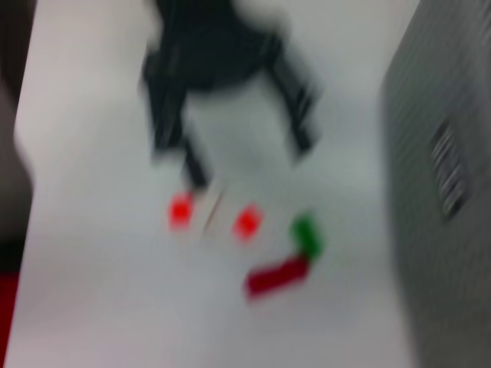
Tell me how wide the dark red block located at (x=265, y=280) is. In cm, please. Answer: Around 1.8 cm, I'd say.
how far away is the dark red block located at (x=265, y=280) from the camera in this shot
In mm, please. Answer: It's roughly 369 mm from the lens.
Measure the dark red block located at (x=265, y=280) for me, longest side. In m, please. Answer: 0.054 m end to end.
